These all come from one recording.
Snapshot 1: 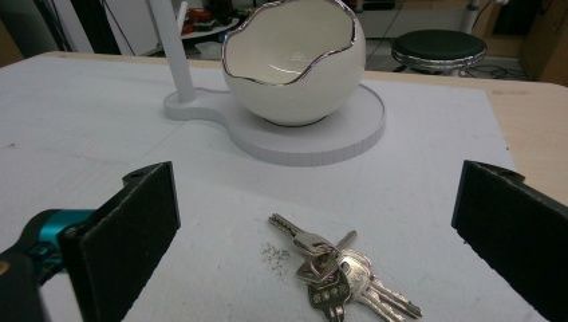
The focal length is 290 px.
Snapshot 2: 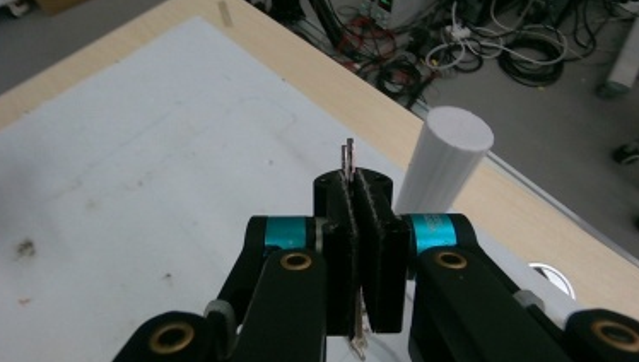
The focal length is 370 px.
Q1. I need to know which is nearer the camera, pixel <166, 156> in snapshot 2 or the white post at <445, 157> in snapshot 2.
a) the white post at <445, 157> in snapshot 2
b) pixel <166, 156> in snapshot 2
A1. a) the white post at <445, 157> in snapshot 2

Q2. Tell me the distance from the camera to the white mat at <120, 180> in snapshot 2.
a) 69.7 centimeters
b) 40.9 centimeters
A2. b) 40.9 centimeters

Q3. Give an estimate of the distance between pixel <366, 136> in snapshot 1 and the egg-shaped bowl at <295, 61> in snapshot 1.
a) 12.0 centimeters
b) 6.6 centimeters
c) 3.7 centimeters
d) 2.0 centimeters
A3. a) 12.0 centimeters

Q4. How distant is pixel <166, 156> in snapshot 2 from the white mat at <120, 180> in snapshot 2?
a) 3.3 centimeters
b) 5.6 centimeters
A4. b) 5.6 centimeters

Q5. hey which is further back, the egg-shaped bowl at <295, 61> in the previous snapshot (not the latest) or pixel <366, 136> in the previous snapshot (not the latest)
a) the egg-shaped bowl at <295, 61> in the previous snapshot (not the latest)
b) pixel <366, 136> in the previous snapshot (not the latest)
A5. a) the egg-shaped bowl at <295, 61> in the previous snapshot (not the latest)

